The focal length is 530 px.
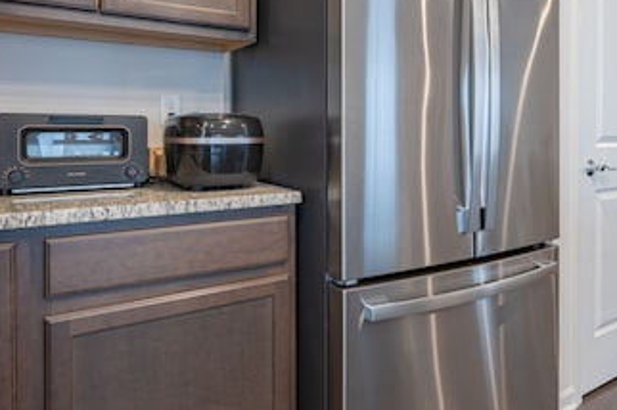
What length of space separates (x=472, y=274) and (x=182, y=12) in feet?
4.10

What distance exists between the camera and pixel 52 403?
1.37 m

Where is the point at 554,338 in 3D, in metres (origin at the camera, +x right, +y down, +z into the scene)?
(0.91, 0.48, 1.85)

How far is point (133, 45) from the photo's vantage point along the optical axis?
6.68 ft

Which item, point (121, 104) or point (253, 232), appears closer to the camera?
point (253, 232)

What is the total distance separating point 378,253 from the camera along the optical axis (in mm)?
1476

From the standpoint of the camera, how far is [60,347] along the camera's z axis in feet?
4.47

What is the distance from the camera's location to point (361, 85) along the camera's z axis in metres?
1.41

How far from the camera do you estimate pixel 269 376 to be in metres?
1.62

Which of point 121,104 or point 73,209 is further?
point 121,104

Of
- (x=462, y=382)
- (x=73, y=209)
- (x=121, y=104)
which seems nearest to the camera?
(x=73, y=209)

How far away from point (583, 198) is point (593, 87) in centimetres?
48

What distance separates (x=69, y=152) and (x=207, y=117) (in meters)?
0.40

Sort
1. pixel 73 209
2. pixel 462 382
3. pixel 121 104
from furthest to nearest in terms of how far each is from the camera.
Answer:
pixel 121 104
pixel 462 382
pixel 73 209

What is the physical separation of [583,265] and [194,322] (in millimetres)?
1563

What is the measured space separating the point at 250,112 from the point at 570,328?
153cm

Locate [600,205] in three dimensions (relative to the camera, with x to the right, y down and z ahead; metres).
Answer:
(1.27, 0.00, 2.13)

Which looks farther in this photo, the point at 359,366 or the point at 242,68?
the point at 242,68

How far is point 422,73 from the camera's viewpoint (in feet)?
4.87

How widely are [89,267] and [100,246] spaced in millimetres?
55

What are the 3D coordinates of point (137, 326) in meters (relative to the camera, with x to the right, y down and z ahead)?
(-0.42, 0.30, 1.43)

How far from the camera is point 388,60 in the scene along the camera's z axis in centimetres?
143

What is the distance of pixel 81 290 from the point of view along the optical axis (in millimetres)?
1366
